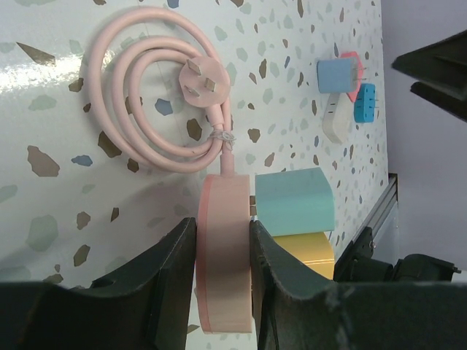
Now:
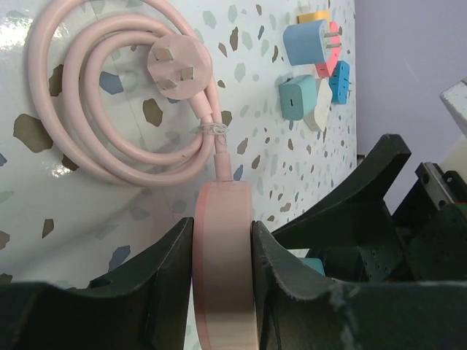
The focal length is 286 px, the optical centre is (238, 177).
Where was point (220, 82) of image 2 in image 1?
[250, 104]
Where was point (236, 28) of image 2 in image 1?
[264, 59]
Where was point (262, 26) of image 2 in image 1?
[288, 57]
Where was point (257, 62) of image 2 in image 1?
[283, 87]
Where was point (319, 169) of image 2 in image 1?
[346, 184]
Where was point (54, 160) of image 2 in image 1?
[122, 163]
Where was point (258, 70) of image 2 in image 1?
[284, 94]
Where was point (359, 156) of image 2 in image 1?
[391, 174]
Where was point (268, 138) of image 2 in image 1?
[294, 153]
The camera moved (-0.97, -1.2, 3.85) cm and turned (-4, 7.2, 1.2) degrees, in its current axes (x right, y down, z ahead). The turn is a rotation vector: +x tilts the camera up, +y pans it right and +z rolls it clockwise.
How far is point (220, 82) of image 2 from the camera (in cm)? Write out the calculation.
Match in image 1: (250, 104)
Lens distortion: small
With the camera's turn undone = (250, 104) rotated by (4, -7.2, -1.2) degrees = (212, 82)
Disparity in x = 212 - 220 = -8 px, too small to triangulate
Depth ≈ 23.7 cm
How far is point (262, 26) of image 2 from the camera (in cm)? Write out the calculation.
Match in image 1: (288, 57)
Lens distortion: small
With the camera's turn undone = (288, 57) rotated by (4, -7.2, -1.2) degrees = (250, 34)
Disparity in x = 250 - 262 = -12 px
Pixels from centre = 250 - 238 = 12 px
Depth = (focal length × move right - pixels from centre × move ahead) / disparity = (286 × (-0.97) - 12 × 3.85) / (-12) = (-277.42 - 46.2) / (-12) = -323.62 / (-12) = 27.0 cm
